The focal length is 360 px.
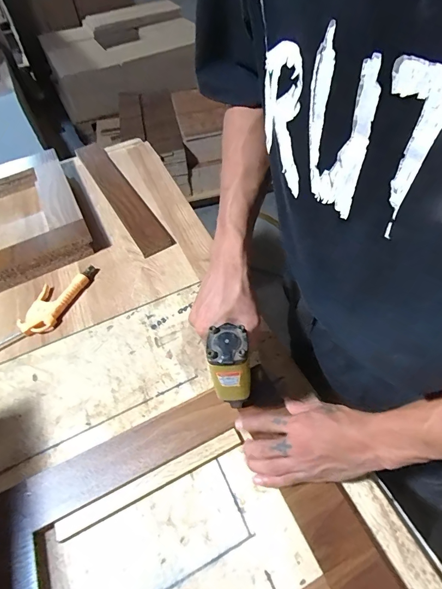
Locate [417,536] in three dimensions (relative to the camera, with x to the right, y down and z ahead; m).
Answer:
(0.216, 0.266, 0.404)

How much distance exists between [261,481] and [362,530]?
0.375ft

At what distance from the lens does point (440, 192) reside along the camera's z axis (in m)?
0.211

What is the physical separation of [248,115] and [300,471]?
0.404 meters

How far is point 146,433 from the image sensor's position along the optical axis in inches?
18.68

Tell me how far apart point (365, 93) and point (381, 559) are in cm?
42.9

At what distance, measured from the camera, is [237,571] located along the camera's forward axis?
1.282 feet

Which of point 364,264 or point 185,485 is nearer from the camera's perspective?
point 364,264

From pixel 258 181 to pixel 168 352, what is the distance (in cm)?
29.7

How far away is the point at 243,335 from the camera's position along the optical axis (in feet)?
1.258

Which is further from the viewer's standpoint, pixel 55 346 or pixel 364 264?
pixel 55 346

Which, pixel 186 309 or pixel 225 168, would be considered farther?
pixel 186 309

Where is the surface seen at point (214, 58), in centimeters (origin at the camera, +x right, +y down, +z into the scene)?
(-0.7, -25.9, 38.4)

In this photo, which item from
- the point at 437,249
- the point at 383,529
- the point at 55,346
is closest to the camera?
the point at 437,249

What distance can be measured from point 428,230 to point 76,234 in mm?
622

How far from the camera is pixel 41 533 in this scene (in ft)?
1.384

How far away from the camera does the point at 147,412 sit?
51.0 cm

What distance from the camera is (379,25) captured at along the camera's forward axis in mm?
170

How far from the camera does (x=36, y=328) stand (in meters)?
0.602

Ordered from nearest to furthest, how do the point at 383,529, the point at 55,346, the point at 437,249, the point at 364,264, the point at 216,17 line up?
1. the point at 437,249
2. the point at 364,264
3. the point at 216,17
4. the point at 383,529
5. the point at 55,346

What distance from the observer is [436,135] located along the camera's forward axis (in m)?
0.187

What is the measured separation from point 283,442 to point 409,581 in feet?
0.577

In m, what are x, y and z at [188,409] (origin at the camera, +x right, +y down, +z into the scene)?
(-0.042, 0.152, 0.485)
